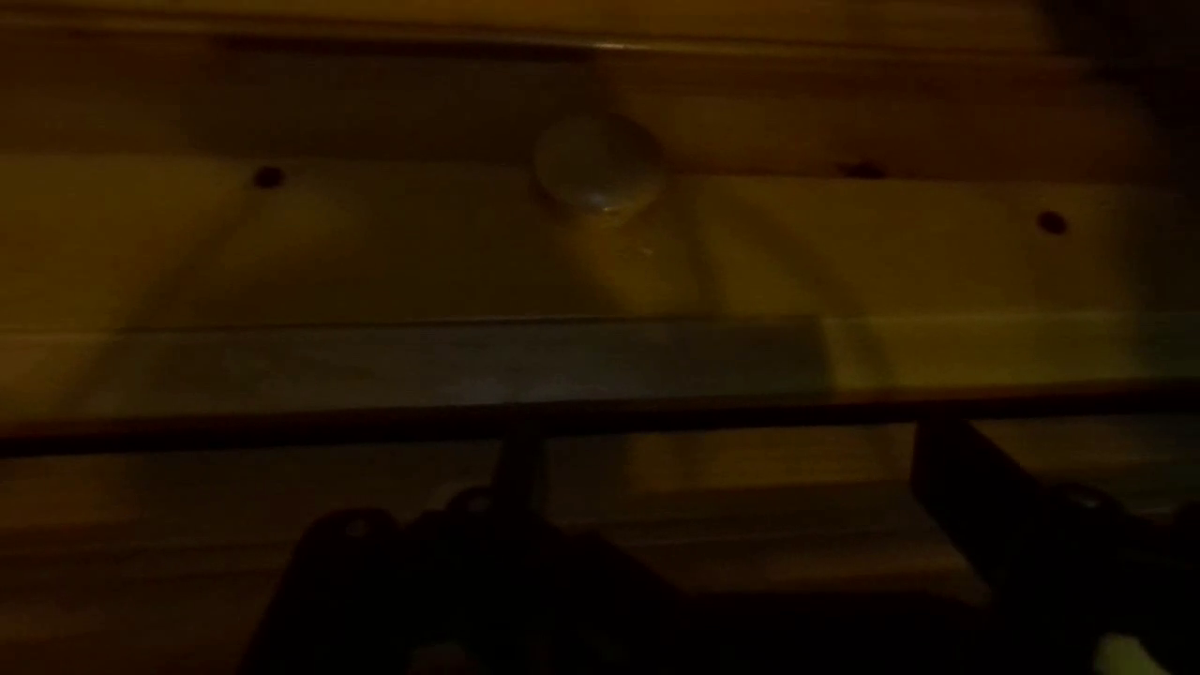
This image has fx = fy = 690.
For the round knob, the width is 4.7 cm.
